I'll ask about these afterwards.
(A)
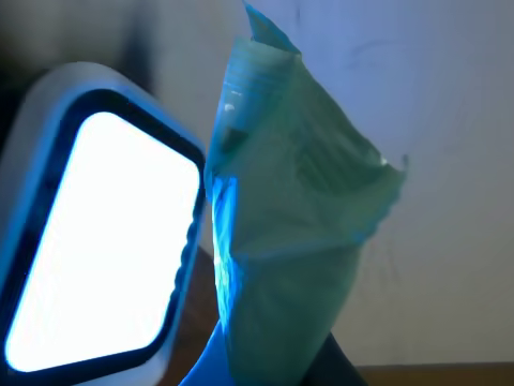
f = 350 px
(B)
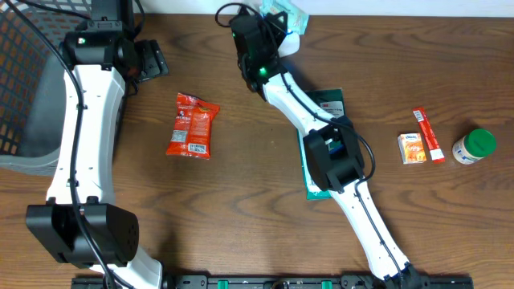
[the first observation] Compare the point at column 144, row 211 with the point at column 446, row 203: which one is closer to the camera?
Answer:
The point at column 144, row 211.
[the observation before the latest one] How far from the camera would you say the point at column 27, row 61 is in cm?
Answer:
16.0 cm.
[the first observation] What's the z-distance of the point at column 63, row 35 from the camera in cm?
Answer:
15.0 cm.
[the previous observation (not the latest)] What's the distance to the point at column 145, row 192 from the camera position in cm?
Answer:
12.1 cm.
